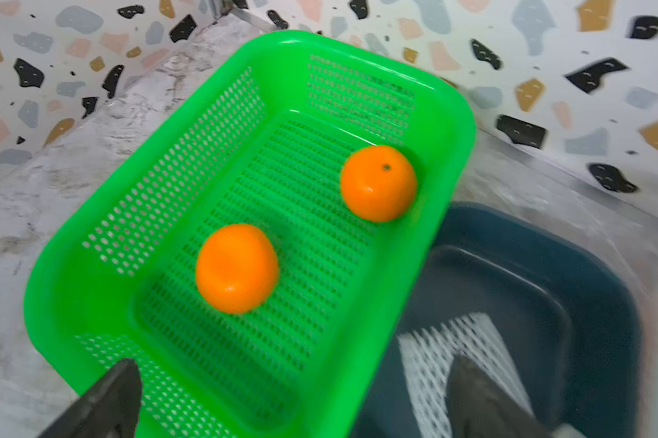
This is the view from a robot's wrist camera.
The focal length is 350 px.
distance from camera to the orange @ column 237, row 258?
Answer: About 30.3 cm
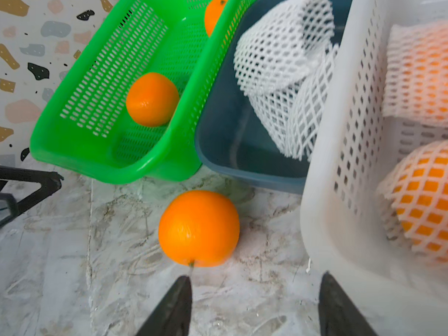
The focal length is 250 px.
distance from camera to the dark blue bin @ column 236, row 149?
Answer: About 30.6 cm
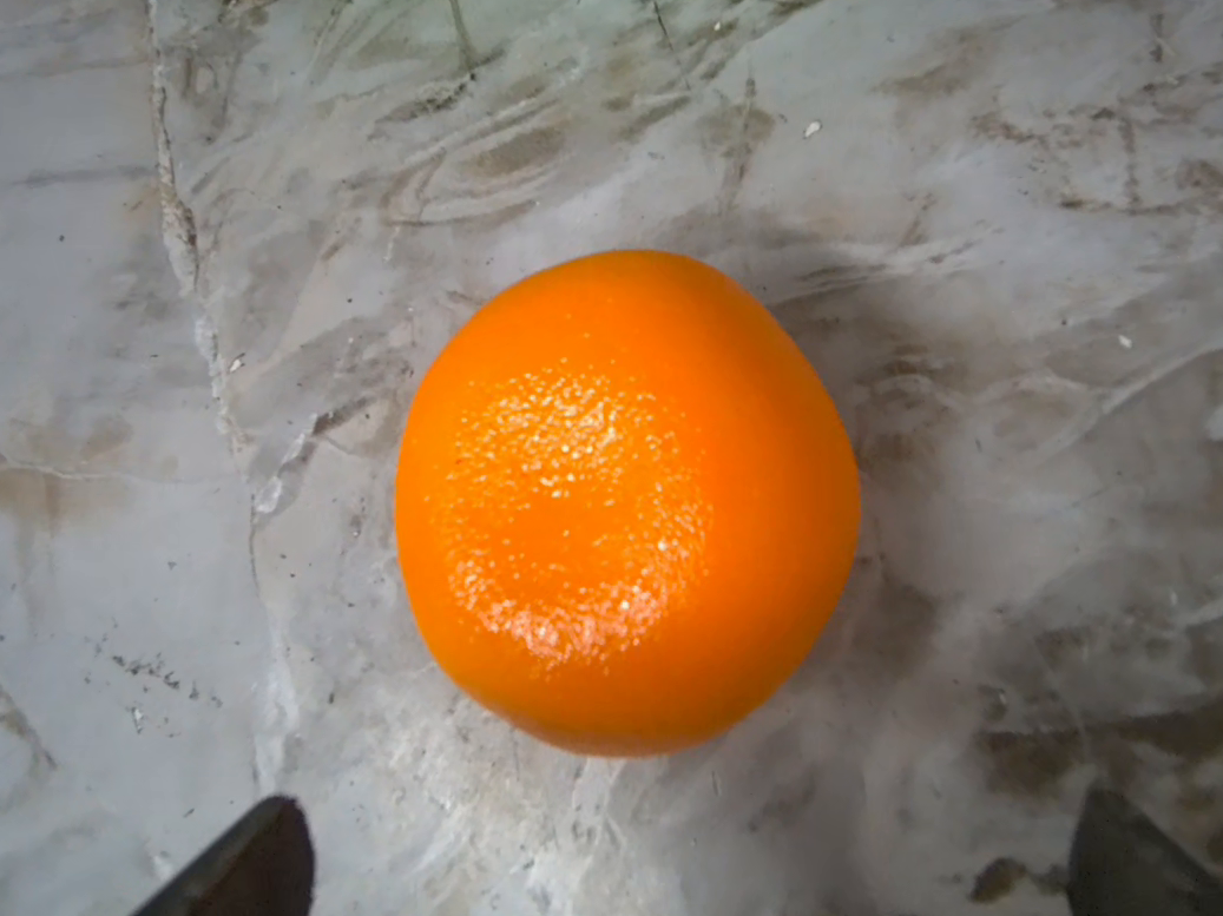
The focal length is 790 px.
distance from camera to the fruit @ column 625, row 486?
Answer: About 11.5 cm
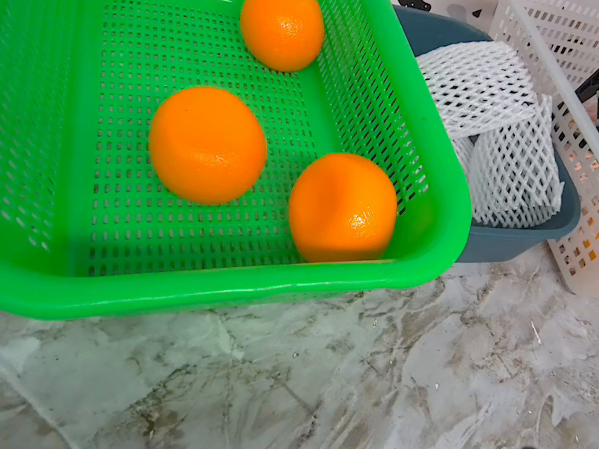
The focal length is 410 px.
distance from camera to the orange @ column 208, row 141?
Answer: About 24.8 cm
